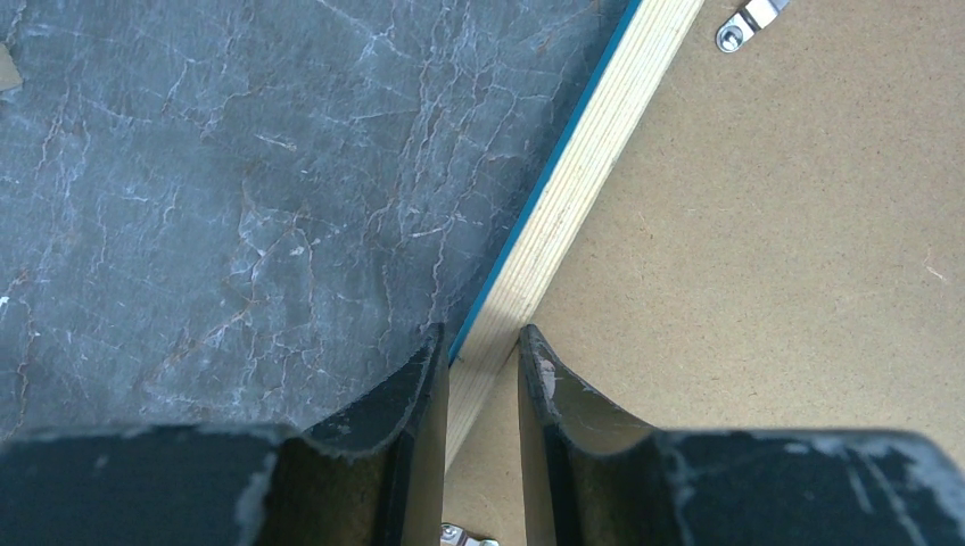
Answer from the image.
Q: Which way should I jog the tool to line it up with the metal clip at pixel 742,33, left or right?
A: right
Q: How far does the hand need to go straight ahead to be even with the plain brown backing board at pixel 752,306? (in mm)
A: 8 mm
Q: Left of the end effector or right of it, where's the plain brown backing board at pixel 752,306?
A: right
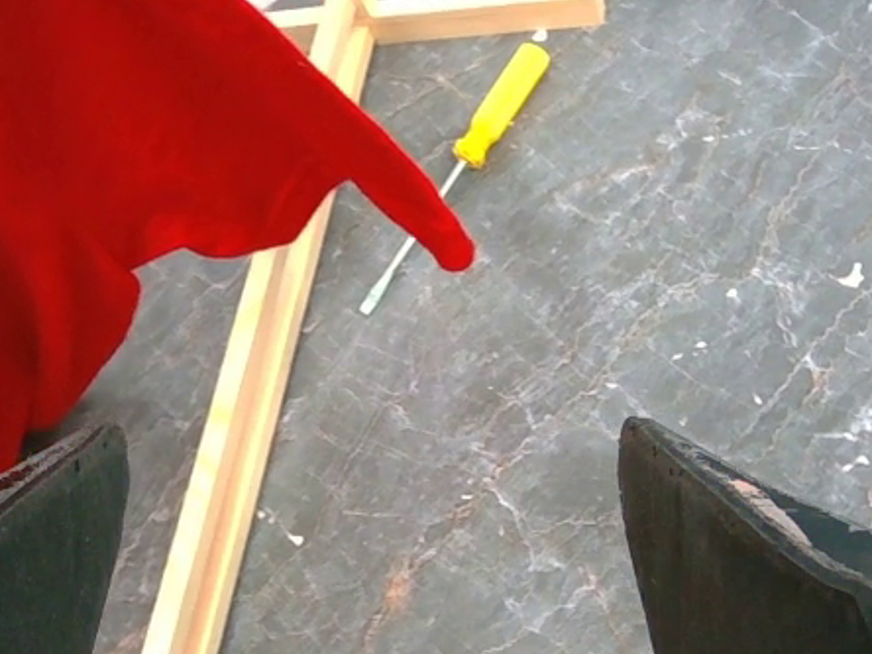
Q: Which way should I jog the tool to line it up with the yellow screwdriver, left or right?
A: right
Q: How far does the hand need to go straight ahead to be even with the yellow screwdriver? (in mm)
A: 289 mm
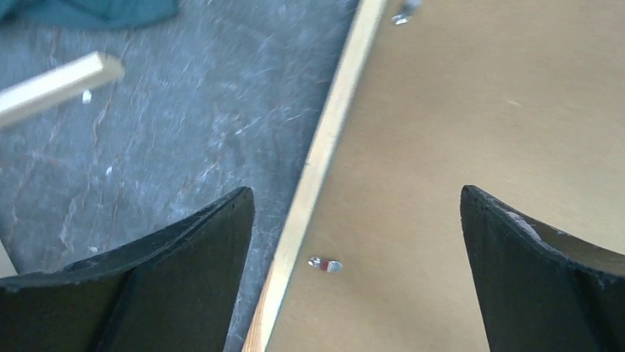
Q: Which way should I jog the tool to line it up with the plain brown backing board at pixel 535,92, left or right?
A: right
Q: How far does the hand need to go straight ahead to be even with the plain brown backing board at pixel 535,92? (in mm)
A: 110 mm
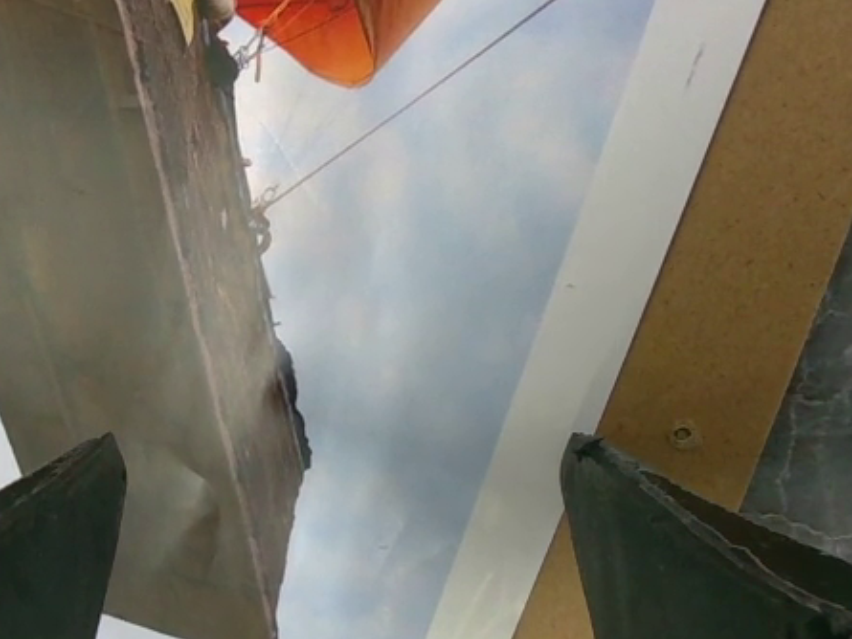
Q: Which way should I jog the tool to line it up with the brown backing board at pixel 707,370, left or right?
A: right
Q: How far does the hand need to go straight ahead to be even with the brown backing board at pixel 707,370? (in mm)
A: 8 mm
